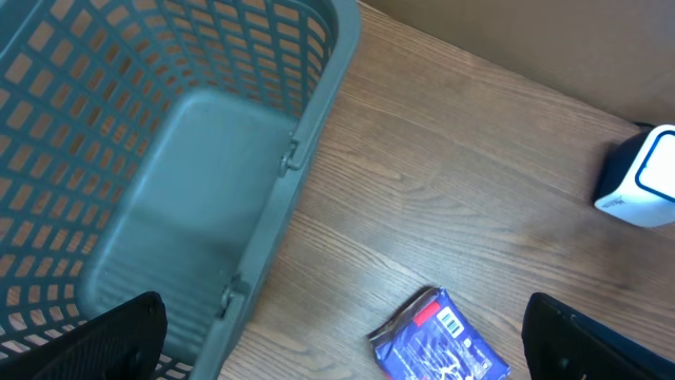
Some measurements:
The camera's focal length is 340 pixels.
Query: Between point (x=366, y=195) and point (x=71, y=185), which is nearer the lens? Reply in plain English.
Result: Weighing point (x=71, y=185) against point (x=366, y=195) for camera distance, the nearer is point (x=71, y=185).
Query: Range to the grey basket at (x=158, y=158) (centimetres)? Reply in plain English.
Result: Along the camera's viewing axis, the grey basket at (x=158, y=158) is 51.4 cm out.
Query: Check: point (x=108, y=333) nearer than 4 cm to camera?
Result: no
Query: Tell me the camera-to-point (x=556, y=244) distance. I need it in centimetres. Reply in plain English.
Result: Along the camera's viewing axis, point (x=556, y=244) is 50.9 cm out.
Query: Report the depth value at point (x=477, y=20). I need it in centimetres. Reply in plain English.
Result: The camera sees point (x=477, y=20) at a depth of 53.7 cm.
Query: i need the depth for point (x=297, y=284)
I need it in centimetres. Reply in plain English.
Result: Measured from the camera, point (x=297, y=284) is 49.2 cm away.
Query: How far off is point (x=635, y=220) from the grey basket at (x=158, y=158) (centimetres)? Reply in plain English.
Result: The 3D distance between the grey basket at (x=158, y=158) and point (x=635, y=220) comes to 71.8 cm.
